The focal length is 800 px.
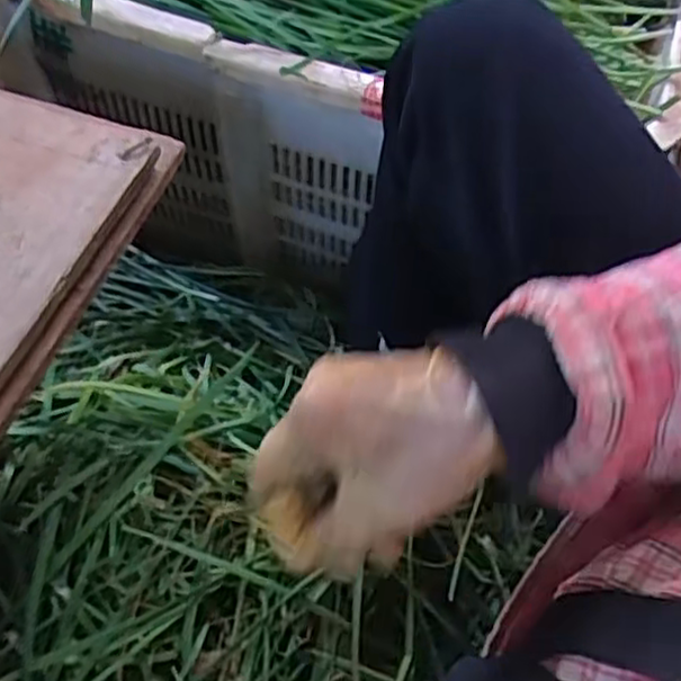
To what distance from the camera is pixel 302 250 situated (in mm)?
794

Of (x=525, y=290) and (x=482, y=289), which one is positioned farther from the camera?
(x=482, y=289)

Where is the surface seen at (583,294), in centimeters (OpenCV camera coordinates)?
(9.6, -1.8, 31.3)

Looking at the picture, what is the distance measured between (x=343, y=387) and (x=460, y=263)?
24.0 centimetres

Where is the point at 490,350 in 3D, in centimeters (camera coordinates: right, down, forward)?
(6.0, 0.4, 31.7)

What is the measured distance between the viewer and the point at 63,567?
0.547 metres

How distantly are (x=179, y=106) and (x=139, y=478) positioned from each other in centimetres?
31.4

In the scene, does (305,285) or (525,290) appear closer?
(525,290)

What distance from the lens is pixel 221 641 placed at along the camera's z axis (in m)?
0.538

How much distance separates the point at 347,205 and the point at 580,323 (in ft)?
1.402

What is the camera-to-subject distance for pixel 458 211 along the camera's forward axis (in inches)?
19.33

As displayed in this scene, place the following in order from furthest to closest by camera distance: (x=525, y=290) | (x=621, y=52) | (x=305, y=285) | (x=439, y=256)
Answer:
(x=305, y=285) → (x=621, y=52) → (x=439, y=256) → (x=525, y=290)

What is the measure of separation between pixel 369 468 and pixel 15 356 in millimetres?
207

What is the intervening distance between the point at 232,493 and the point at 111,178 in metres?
0.227

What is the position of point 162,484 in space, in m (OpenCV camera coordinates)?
(-0.121, 0.097, 0.563)

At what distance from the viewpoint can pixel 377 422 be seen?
30.0cm

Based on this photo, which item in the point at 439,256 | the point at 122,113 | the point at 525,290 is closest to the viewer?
the point at 525,290

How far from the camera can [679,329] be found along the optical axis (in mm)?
308

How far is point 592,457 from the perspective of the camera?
1.003 ft

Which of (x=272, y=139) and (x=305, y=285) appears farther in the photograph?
(x=305, y=285)

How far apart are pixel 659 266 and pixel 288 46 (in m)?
0.353

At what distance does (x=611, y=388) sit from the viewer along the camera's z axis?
0.290 meters

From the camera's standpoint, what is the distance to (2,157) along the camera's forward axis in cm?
47.0
